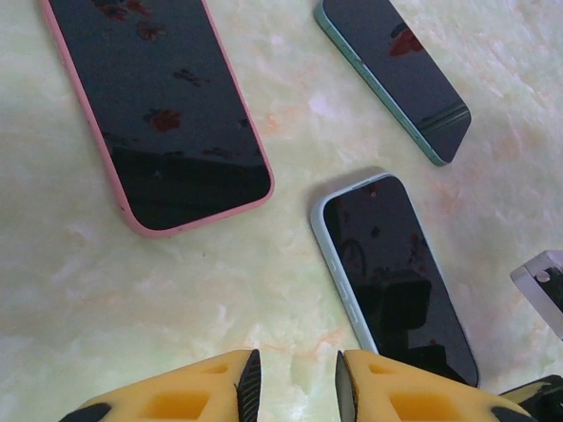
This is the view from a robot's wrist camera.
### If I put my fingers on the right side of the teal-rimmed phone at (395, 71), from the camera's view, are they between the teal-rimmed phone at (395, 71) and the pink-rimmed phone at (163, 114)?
no

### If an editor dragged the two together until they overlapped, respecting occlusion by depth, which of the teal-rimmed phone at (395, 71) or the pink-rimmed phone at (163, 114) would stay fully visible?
the pink-rimmed phone

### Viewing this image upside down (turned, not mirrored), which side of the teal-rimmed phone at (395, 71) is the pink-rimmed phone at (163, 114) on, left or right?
right

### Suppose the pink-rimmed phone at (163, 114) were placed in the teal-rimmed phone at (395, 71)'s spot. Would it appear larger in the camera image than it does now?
no

